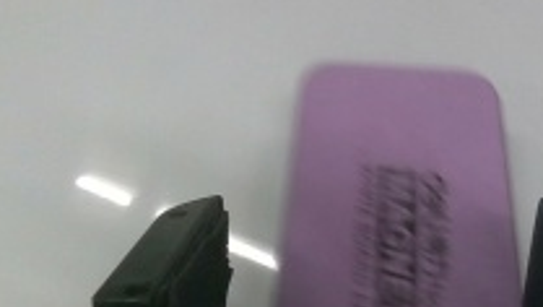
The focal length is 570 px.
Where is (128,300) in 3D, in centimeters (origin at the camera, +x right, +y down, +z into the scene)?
(-1.7, 1.8, 6.8)

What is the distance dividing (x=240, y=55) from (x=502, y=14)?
0.093 m

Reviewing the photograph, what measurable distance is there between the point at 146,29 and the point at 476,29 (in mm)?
112

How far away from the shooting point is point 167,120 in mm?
176

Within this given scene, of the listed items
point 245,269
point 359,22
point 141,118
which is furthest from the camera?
point 359,22

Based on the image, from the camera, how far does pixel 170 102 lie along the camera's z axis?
0.592 feet

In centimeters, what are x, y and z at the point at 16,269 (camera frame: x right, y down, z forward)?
(-6.5, 3.0, 15.0)

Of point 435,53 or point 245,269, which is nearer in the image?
point 245,269

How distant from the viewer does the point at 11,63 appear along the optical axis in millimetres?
194

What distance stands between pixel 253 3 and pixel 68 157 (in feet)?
0.272

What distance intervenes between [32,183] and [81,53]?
5.1 centimetres

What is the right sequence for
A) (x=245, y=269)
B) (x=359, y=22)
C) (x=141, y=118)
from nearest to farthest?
(x=245, y=269), (x=141, y=118), (x=359, y=22)

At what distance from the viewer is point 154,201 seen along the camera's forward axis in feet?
0.523

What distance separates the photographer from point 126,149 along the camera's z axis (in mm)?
171

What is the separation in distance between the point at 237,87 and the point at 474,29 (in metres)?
0.083

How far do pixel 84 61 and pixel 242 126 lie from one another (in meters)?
0.059

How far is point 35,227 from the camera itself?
15.7 cm

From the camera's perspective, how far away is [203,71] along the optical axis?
0.616 feet

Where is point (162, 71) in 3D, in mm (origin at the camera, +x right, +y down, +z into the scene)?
(-34, -26, 189)

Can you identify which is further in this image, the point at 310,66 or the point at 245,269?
the point at 310,66

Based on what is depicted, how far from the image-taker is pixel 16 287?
0.482ft

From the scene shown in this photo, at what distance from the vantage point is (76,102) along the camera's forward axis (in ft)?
0.599
